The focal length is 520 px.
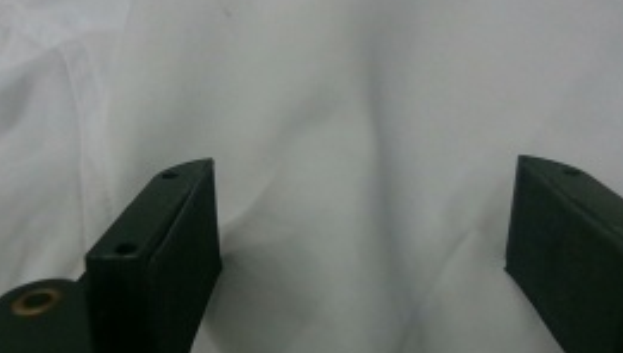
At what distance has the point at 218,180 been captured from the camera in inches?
4.39

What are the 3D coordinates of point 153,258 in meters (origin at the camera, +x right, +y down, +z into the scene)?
(-0.021, 0.011, 0.070)

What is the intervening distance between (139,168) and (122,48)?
49 mm

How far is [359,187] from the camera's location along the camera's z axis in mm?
121

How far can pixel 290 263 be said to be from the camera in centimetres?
11.2

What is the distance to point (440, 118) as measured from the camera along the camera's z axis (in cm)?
12.5

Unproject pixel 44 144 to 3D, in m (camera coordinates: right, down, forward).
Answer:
(-0.073, -0.009, 0.142)

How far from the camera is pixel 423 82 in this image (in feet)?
0.43

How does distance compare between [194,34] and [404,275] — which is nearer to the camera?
[404,275]

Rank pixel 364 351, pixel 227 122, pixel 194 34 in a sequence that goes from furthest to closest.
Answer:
1. pixel 194 34
2. pixel 227 122
3. pixel 364 351

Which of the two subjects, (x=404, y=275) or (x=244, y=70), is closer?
(x=404, y=275)

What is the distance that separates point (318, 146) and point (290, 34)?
0.120ft

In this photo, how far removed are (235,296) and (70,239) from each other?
4.7 centimetres

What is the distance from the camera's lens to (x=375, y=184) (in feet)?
0.39

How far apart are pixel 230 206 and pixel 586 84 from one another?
0.289 feet

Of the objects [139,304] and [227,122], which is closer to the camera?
[139,304]

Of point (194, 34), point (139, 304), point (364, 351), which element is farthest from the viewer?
point (194, 34)

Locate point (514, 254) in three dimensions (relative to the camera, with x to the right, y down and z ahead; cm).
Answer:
(3.8, 1.4, 9.5)

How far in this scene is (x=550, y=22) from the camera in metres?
0.13

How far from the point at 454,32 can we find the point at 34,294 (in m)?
0.11

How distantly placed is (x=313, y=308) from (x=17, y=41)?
0.13 meters

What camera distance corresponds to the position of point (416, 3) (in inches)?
5.56

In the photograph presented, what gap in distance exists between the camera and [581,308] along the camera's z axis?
0.07 meters
